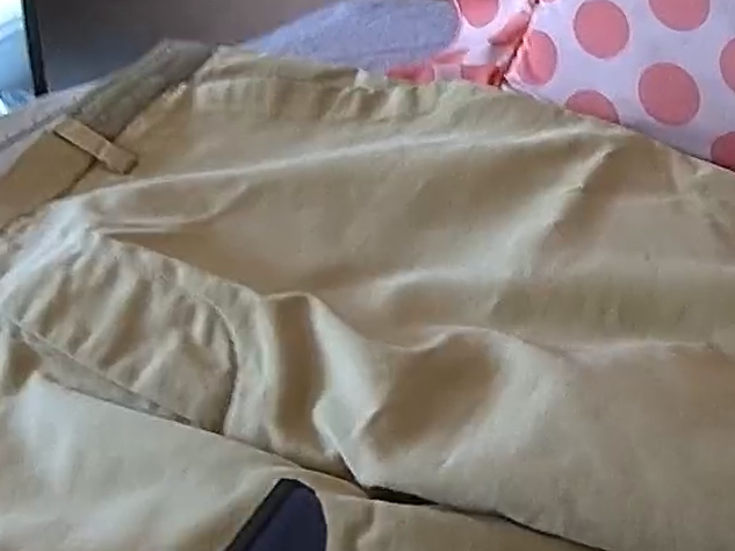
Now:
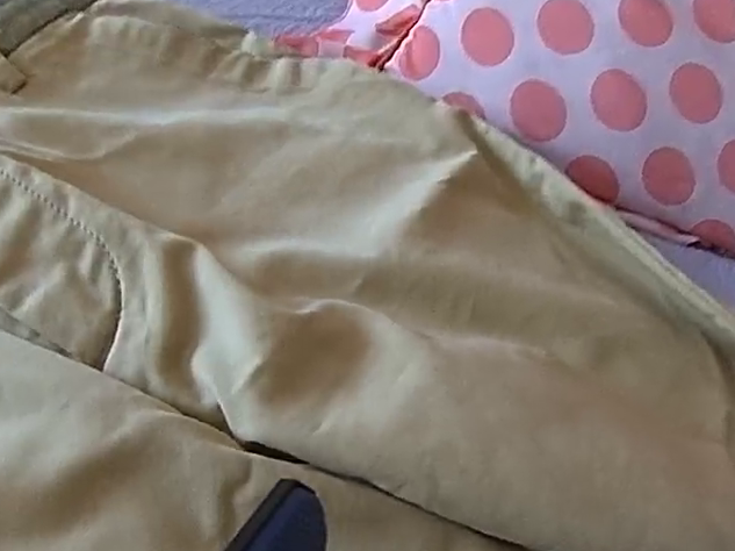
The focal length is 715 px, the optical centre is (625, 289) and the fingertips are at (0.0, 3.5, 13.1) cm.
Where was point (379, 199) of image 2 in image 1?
[511, 213]
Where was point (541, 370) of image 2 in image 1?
[693, 368]
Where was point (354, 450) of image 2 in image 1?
[482, 483]
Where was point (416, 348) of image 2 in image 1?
[548, 366]
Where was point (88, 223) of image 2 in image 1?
[197, 290]
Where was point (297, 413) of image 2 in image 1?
[422, 451]
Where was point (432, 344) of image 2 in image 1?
[568, 359]
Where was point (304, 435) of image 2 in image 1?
[429, 473]
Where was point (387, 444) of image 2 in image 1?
[517, 472]
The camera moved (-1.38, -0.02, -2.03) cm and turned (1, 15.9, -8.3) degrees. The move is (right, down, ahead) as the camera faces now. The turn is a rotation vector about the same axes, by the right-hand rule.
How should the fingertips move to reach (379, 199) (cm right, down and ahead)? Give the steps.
In image 1: (511, 213)
Lens distortion: too large to triangulate
Estimated depth: about 25.8 cm
Right of the camera: about -9.3 cm
Down from the camera: about -3.4 cm
Offset = (right, down, depth) - fingertips = (-9.3, -3.4, 25.8) - (0.0, 3.5, 13.1) = (-9.3, -6.9, 12.7) cm
Would the fingertips close on that exact spot? no
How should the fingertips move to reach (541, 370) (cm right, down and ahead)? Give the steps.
In image 1: (693, 368)
Lens distortion: small
Corrected for the turn = (693, 368) rotated by (-1, -15.9, 8.3) degrees = (480, 376)
Disparity in x = 480 - 541 = -61 px
Pixels from centre = 480 - 625 = -145 px
Depth = (focal length * move right - pixels from centre * move ahead) / disparity = (715 * (-1.38) - (-145) * (-2.03)) / (-61) = (-986.7 - 294.35) / (-61) = -1281.05 / (-61) = 21.0 cm
Right of the camera = (x - centre x) * depth / focal length = (541 - 625) * 21.0 / 715 = -2.5 cm
Down from the camera = (y - centre y) * depth / focal length = (370 - 289) * 21.0 / 715 = 2.4 cm
Offset = (right, down, depth) - fingertips = (-2.5, 2.4, 21.0) - (0.0, 3.5, 13.1) = (-2.5, -1.1, 7.9) cm
Would the fingertips close on that exact spot? no
